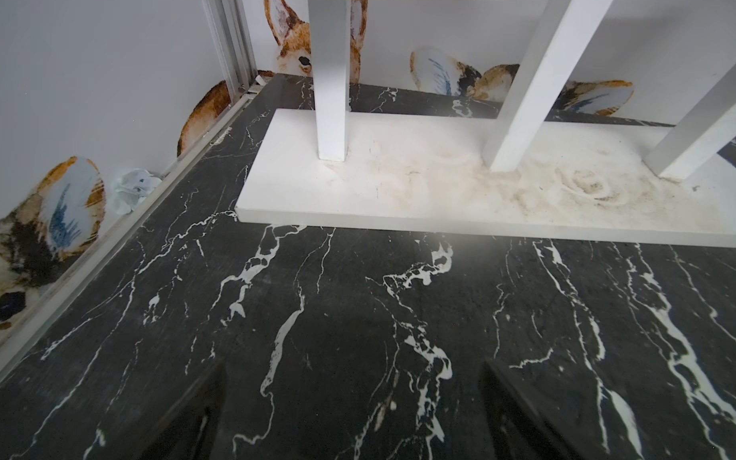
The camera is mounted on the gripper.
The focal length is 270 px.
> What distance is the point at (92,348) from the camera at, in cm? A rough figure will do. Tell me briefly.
The z-distance from the camera to the point at (92,348) is 15 cm.
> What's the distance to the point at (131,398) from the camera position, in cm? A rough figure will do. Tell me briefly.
Looking through the camera, the point at (131,398) is about 14 cm away.
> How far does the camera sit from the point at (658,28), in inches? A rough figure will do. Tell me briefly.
In camera coordinates, the point at (658,28) has a depth of 12 in.
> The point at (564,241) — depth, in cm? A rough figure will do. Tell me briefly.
Measured from the camera, the point at (564,241) is 23 cm away.
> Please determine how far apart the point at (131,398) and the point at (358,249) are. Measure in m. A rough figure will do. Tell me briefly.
The estimated distance from the point at (358,249) to the point at (131,398) is 0.15 m.
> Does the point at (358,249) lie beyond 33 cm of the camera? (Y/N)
N
